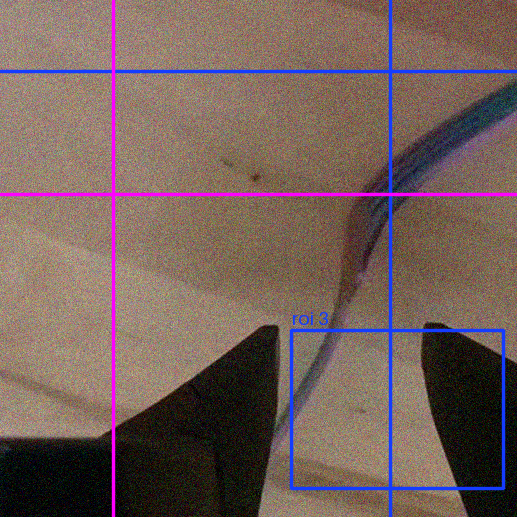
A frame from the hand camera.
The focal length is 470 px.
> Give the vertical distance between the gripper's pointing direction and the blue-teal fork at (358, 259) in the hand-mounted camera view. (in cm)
up 1.4cm
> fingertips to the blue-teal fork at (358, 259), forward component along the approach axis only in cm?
1.7cm
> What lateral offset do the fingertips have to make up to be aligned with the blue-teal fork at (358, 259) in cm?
right 0.1cm
